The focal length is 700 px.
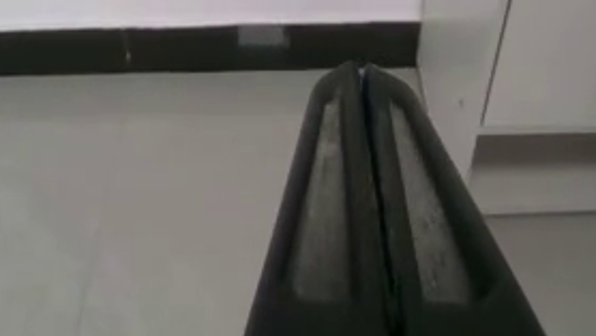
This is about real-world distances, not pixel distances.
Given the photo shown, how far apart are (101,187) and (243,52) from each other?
0.237 meters

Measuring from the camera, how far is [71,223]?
722 millimetres

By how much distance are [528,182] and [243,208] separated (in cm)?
30.2

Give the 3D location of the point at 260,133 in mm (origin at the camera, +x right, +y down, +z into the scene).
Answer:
(-44, -40, 804)

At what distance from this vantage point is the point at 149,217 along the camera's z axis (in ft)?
2.390

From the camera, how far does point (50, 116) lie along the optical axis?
81.7 cm

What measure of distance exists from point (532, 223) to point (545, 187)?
0.141 ft

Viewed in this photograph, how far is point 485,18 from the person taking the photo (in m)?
0.562

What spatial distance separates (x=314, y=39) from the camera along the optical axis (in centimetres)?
84.6

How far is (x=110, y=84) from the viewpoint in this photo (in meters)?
0.852

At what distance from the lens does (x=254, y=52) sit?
85.3cm

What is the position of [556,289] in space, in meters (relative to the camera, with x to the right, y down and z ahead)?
(0.247, 0.116, 0.680)

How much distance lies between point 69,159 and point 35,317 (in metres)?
0.191

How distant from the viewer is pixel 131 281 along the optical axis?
26.77 inches

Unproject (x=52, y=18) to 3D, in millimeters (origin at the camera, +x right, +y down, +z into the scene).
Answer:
(-285, -174, 804)

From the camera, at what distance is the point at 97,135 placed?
2.618 feet

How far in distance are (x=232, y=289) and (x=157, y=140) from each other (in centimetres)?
21.5

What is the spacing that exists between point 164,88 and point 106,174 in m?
0.140
